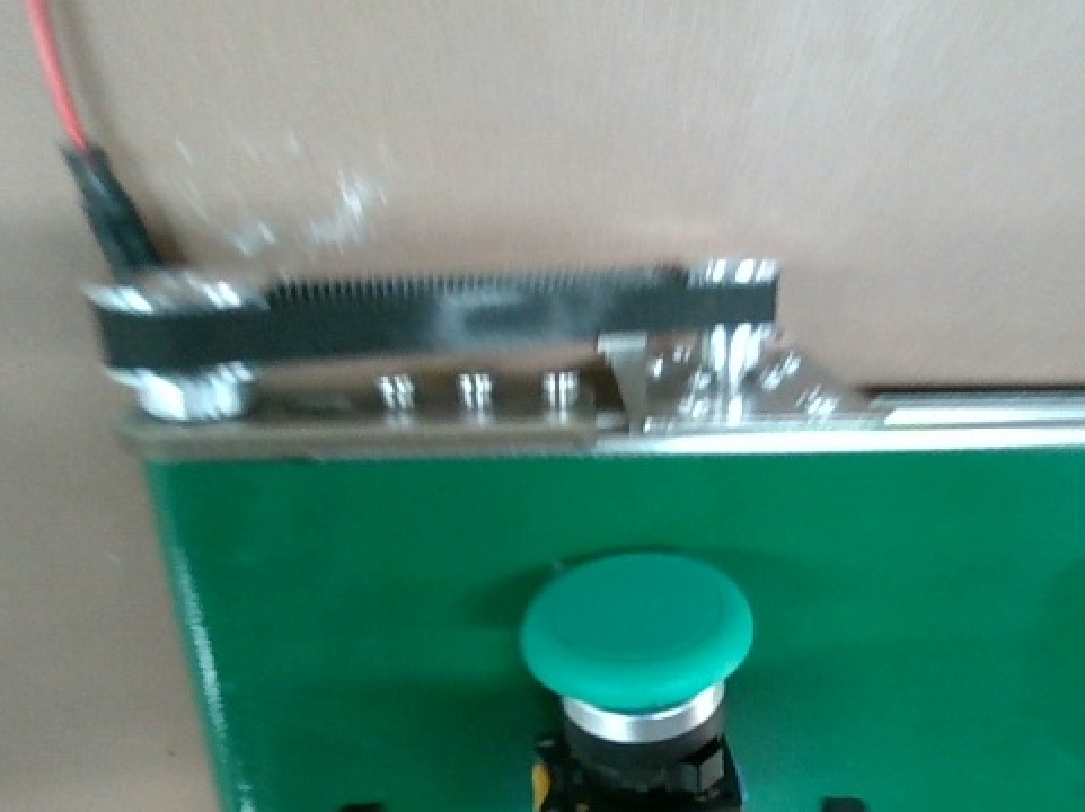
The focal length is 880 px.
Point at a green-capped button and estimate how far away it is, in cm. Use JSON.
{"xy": [632, 632], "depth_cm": 15.3}
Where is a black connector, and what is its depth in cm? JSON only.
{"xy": [120, 231], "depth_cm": 18.7}
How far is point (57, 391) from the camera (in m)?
0.203
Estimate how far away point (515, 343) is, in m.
0.165
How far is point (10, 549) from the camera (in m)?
0.216
